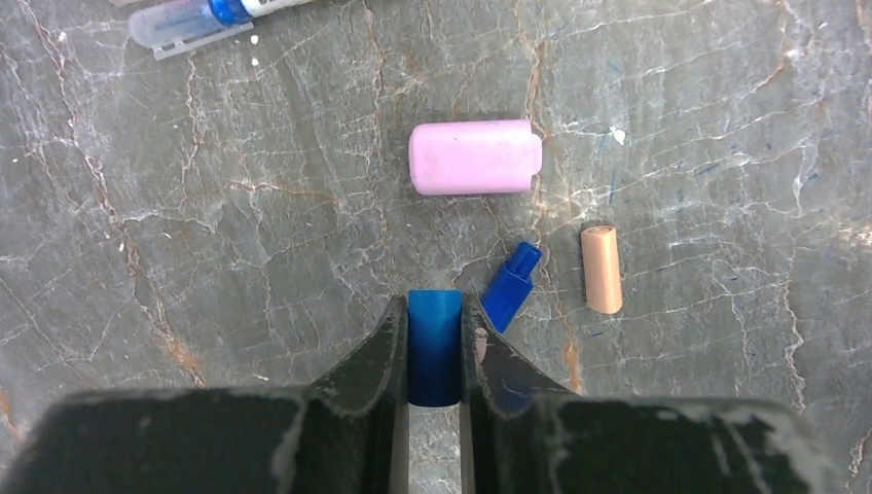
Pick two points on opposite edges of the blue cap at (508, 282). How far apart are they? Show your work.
Real size ~ 1.3 cm
Opposite edges: (496, 275), (527, 295)
Size in pixels = sqrt((527 - 496)**2 + (295 - 275)**2) = 37 px
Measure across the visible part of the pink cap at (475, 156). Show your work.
Real size ~ 2.3 cm
Opposite edges: (474, 121), (477, 192)
Size in pixels = sqrt((477 - 474)**2 + (192 - 121)**2) = 71 px
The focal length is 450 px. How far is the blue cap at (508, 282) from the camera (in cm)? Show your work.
Depth = focal length * real size / size in pixels = 450 * 1.3 / 37 = 15.8 cm
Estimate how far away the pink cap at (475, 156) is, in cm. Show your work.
Depth = focal length * real size / size in pixels = 450 * 2.3 / 71 = 14.6 cm
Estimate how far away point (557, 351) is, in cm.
17.9
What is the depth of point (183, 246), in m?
0.180
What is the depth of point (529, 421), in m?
0.042
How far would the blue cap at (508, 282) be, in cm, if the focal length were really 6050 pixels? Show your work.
Depth = focal length * real size / size in pixels = 6050 * 1.3 / 37 = 212.6 cm
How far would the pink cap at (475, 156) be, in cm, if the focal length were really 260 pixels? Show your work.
Depth = focal length * real size / size in pixels = 260 * 2.3 / 71 = 8.4 cm
